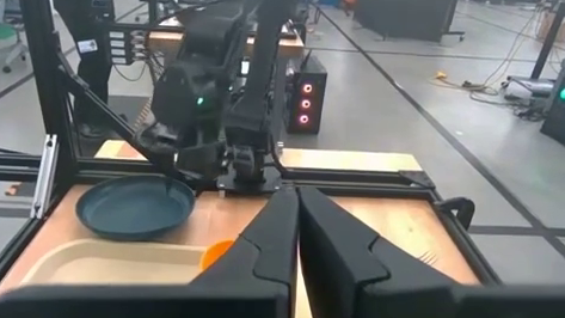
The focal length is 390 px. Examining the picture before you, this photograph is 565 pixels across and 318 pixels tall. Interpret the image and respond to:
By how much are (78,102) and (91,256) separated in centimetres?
30.2

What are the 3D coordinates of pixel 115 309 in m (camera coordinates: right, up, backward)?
(-0.015, -0.013, -0.033)

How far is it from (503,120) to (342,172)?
11.441ft

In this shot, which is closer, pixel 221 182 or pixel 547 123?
pixel 221 182

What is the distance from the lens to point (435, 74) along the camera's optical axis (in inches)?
191.66

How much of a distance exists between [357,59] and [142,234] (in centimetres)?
484.5

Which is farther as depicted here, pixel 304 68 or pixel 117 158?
pixel 304 68

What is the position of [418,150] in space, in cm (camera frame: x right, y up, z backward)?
(105.5, 7.3, -302.9)

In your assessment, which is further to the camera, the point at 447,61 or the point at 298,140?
the point at 447,61

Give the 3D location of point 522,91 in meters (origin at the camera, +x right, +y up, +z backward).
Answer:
(2.521, 0.713, -4.094)

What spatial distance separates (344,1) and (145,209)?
5.966 meters

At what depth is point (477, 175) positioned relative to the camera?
2.748 m

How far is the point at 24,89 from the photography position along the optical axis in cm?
330.2

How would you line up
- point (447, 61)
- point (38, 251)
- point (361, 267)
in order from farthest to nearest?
point (447, 61)
point (38, 251)
point (361, 267)

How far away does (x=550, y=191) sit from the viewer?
2634 millimetres

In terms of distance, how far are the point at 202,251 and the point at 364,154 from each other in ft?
1.678

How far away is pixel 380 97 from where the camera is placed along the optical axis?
400.2 cm

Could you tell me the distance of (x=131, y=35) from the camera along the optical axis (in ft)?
6.635

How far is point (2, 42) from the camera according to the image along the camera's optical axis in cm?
428.7

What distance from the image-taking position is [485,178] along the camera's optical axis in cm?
270.9

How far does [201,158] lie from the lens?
55.0cm

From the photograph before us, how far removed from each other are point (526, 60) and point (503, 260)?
402.1 centimetres

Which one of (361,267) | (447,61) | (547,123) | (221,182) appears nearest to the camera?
(361,267)
